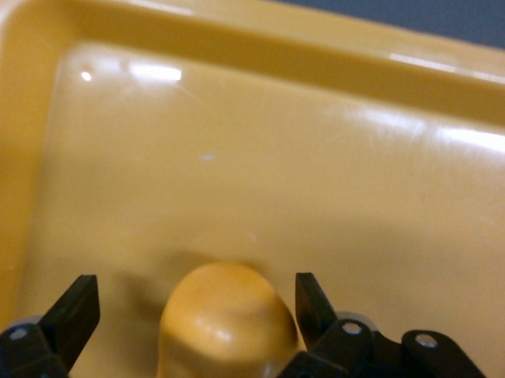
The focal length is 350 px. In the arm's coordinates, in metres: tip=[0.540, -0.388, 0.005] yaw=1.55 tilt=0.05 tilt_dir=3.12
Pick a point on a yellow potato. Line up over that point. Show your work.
Yellow potato: at (226, 320)
Going straight down, the gripper lands at: (198, 297)
Error right in the image ~ 0.013 m
Error up in the image ~ 0.005 m, after correcting for the viewing angle (in raw pixels, the point is below the landing spot)
Image right, in the arm's axes = (cos(yaw), sin(yaw)) = (cos(1.55), sin(1.55)) = (0.021, 1.000)
Image up, in the arm's axes = (-sin(yaw), cos(yaw)) = (-1.000, 0.021)
Move = error right * image right + error up * image up = 0.013 * (0.021, 1.000) + 0.005 * (-1.000, 0.021) = (-0.005, 0.013) m
Target = tip + move = (0.540, -0.388) + (-0.005, 0.013) = (0.535, -0.375) m
Distance to move = sqrt((-0.005)**2 + 0.013**2) = 0.014 m
Lined up before moving (within 0.02 m)? 0.014 < 0.02, so yes
